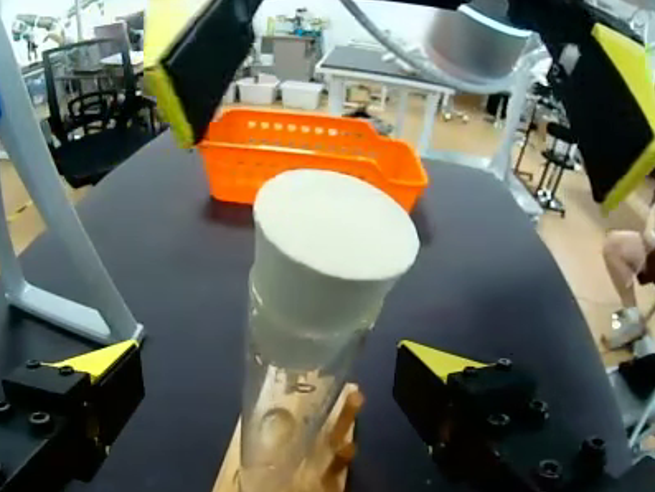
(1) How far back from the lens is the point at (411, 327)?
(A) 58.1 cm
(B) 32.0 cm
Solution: (B) 32.0 cm
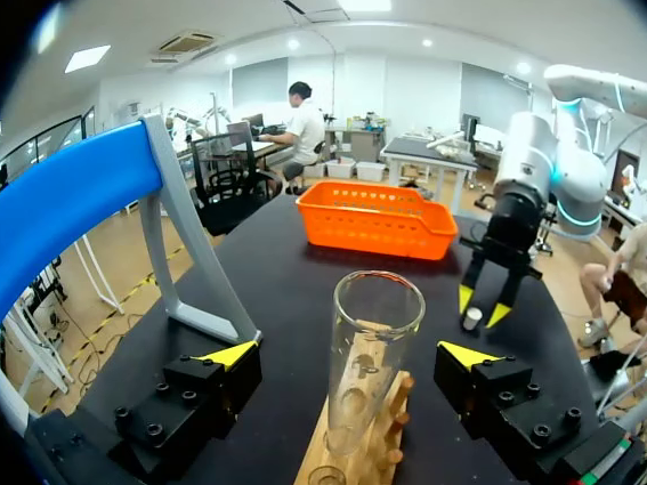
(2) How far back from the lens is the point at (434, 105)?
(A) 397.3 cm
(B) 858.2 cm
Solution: (A) 397.3 cm
